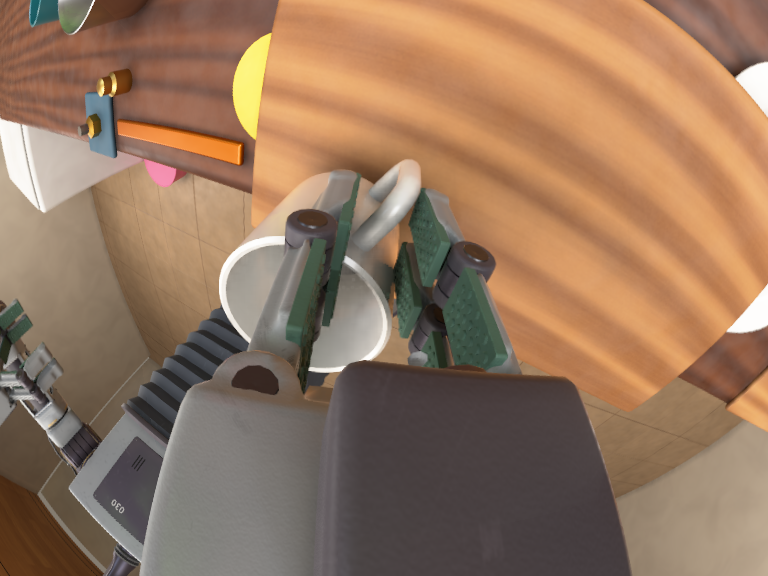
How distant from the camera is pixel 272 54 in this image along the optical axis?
7.15 inches

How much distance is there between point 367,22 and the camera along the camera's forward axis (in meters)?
0.151

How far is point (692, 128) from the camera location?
0.107 metres

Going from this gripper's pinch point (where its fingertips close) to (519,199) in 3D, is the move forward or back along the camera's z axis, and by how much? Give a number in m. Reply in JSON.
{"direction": "forward", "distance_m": 0.053}

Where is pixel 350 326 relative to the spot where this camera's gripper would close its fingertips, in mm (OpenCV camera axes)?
(-19, 42, 61)

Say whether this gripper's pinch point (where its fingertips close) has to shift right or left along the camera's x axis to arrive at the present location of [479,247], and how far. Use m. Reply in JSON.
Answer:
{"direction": "right", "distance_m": 0.035}

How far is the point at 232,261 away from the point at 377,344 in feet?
0.266

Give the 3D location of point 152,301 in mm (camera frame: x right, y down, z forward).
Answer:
(-2419, 141, 2658)

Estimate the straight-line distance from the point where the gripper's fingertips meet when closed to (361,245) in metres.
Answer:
0.007

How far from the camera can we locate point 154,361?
3889mm

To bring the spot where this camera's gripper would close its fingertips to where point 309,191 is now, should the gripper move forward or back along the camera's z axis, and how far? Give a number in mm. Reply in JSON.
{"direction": "forward", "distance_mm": 30}

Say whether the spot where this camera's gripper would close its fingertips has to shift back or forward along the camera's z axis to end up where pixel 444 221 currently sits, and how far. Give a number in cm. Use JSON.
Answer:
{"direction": "back", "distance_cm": 2.3}

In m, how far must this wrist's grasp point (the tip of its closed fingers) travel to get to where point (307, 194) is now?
0.057

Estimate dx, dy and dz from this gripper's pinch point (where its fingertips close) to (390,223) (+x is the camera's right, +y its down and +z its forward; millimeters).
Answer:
(5, -9, -9)

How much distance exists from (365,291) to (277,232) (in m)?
0.101

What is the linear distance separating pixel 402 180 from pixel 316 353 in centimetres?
11.3

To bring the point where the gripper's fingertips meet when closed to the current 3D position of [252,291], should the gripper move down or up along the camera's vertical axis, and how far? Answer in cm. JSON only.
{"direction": "down", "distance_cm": 2.0}

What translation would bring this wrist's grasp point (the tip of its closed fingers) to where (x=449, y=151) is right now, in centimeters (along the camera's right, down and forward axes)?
(4.5, -7.1, 5.2)

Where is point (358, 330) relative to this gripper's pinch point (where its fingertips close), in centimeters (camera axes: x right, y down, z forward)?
(-1.3, 4.3, 5.3)

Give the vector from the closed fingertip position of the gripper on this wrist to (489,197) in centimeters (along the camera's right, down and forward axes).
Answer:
(7.3, -4.3, 6.0)
